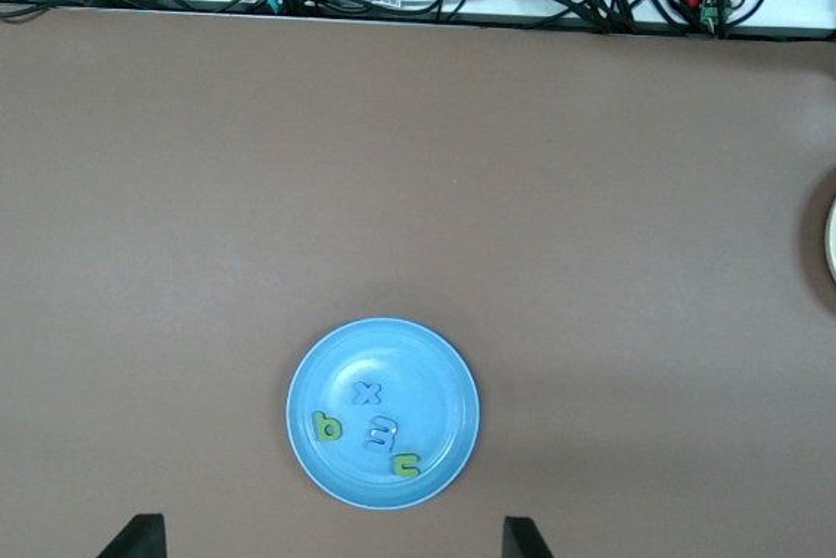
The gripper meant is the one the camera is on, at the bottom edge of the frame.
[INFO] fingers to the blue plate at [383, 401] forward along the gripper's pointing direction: 17 inches
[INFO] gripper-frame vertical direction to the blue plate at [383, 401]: down
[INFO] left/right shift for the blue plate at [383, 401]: 1 inch right
